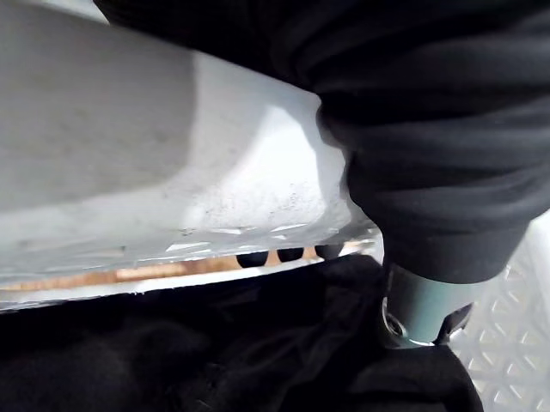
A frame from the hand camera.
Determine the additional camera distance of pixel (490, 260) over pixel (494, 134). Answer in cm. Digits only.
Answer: 2.4
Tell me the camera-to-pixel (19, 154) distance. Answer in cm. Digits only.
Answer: 4.3
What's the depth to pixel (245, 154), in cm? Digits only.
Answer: 6.1
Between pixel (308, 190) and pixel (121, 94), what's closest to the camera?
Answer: pixel (121, 94)
